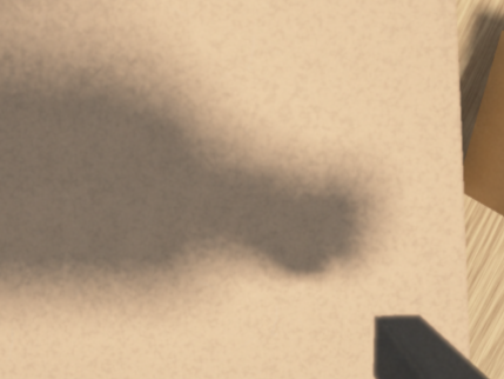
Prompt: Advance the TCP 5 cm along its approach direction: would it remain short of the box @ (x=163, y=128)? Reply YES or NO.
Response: NO

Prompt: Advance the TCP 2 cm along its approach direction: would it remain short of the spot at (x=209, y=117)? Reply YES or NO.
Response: YES

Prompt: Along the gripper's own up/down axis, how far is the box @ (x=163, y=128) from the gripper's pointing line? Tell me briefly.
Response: 3.6 cm up in the wrist view.

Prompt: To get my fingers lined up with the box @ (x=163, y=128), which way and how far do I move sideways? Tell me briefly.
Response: About 0.3 cm left, I think.

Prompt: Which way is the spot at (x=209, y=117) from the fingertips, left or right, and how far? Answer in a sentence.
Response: It's 0.8 cm right.

